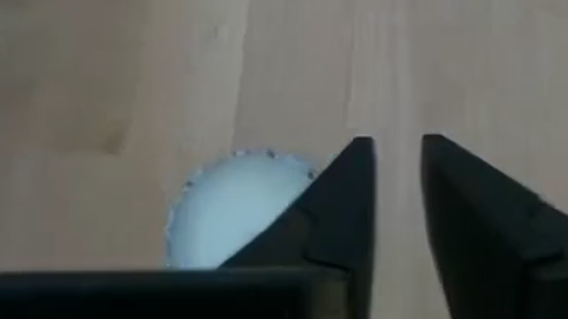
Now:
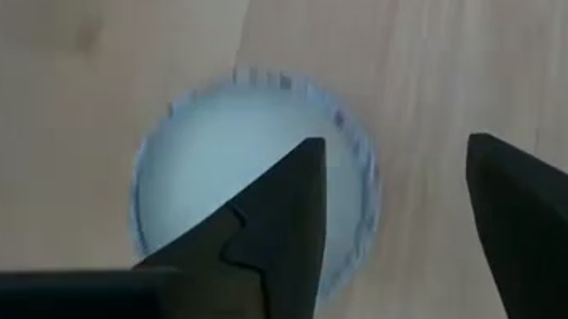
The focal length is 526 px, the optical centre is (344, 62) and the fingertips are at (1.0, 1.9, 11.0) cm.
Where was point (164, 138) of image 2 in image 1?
[186, 202]
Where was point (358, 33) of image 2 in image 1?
[323, 110]
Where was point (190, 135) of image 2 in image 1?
[205, 197]
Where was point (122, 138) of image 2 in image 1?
[148, 211]
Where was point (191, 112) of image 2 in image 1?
[206, 180]
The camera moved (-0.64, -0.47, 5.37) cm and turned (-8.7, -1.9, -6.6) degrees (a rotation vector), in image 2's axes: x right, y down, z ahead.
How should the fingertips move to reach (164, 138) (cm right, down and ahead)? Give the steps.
In image 1: (186, 202)
Lens distortion: small
Without the rotation = (186, 202) rotated by (8.7, 1.9, 6.6) degrees = (199, 101)
Shift in y = 101 − 138 = -37 px
Pixels from centre = 101 − 62 = 39 px
Depth = (focal length × move down − pixels from centre × move ahead) ÷ shift = (526 × (-0.47) − 39 × 5.37) ÷ (-37) = (-247.22 − 209.43) ÷ (-37) = -456.65 ÷ (-37) = 12.3 cm
Right of the camera = (x − centre x) × depth ÷ focal length = (164 − 344) × 12.3 ÷ 526 = -4.2 cm
Down from the camera = (y − centre y) × depth ÷ focal length = (138 − 62) × 12.3 ÷ 526 = 1.8 cm
Offset = (right, down, depth) − fingertips = (-4.2, 1.8, 12.3) − (1.0, 1.9, 11.0) = (-5.2, -0.1, 1.3) cm
Would closing now pinch that exact spot? no
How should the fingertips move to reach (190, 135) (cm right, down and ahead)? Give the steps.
In image 1: (205, 197)
Lens distortion: small
Without the rotation = (205, 197) rotated by (8.7, 1.9, 6.6) degrees = (217, 99)
Shift in y = 99 − 135 = -36 px
Pixels from centre = 99 − 62 = 37 px
Depth = (focal length × move down − pixels from centre × move ahead) ÷ shift = (526 × (-0.47) − 37 × 5.37) ÷ (-36) = (-247.22 − 198.69) ÷ (-36) = -445.91 ÷ (-36) = 12.4 cm
Right of the camera = (x − centre x) × depth ÷ focal length = (190 − 344) × 12.4 ÷ 526 = -3.6 cm
Down from the camera = (y − centre y) × depth ÷ focal length = (135 − 62) × 12.4 ÷ 526 = 1.7 cm
Offset = (right, down, depth) − fingertips = (-3.6, 1.7, 12.4) − (1.0, 1.9, 11.0) = (-4.6, -0.2, 1.4) cm
Would closing now pinch that exact spot? maybe
